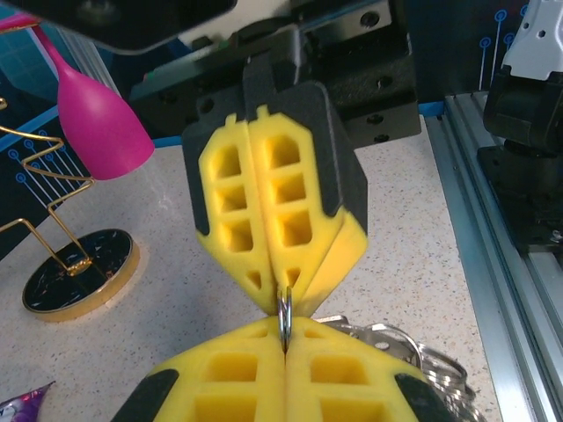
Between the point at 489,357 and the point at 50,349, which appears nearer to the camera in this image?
the point at 489,357

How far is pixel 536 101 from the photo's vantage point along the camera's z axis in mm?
317

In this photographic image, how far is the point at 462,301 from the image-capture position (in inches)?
12.71

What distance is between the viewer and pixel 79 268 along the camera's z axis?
47.2 centimetres

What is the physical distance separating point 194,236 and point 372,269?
10.25 inches

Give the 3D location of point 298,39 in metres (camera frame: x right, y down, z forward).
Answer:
(0.005, -0.053, 0.106)

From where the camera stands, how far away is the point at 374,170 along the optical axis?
0.521 m

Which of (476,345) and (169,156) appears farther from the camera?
(169,156)

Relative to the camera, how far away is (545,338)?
0.919 feet

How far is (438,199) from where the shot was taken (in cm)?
44.0

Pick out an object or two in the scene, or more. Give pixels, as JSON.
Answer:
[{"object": "keyring", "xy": [283, 315]}]

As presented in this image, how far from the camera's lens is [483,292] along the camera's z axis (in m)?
0.333

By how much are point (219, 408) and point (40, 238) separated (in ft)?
1.600

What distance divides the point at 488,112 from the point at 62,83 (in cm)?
44.1

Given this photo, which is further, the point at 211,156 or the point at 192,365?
the point at 211,156

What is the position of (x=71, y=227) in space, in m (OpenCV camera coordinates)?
(-0.375, 0.030, 0.607)

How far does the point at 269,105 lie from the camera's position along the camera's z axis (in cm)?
10.3

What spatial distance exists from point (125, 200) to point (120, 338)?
1.051 ft
